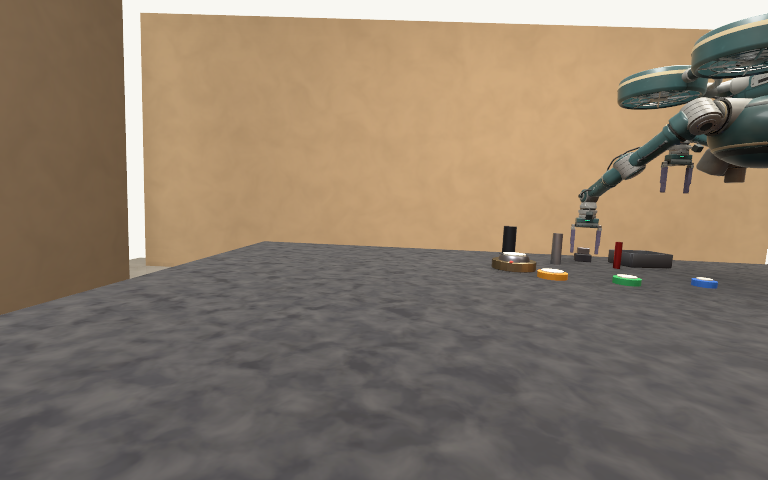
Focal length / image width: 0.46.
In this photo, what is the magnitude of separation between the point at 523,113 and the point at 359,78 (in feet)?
6.843

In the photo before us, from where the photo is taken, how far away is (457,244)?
4697 millimetres

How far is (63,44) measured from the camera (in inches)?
119.99

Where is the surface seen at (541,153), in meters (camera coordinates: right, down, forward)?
(1.973, -1.084, 4.554)

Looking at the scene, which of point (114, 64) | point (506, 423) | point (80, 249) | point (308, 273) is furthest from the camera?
point (114, 64)

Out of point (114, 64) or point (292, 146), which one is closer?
point (114, 64)

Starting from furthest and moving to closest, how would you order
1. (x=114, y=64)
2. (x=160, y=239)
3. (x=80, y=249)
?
(x=160, y=239) → (x=114, y=64) → (x=80, y=249)

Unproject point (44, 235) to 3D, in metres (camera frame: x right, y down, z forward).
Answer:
(-2.763, -0.037, 2.958)

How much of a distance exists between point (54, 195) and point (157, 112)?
2.060 m

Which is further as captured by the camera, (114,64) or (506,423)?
(114,64)

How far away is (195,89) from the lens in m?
4.608

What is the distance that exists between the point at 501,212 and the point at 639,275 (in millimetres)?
3501

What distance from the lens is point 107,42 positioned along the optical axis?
11.487ft

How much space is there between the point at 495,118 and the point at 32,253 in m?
4.766

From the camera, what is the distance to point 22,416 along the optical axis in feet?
1.070

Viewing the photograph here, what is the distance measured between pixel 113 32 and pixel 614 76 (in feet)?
18.174

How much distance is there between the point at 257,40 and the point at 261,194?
190.4cm

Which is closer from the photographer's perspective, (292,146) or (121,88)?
(121,88)

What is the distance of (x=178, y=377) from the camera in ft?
1.338

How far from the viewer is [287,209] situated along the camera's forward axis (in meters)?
4.721

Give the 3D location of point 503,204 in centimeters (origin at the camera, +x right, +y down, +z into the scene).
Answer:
(152.2, -45.2, 463.0)

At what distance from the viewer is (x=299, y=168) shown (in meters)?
4.665

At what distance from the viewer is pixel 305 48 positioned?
451.9 cm
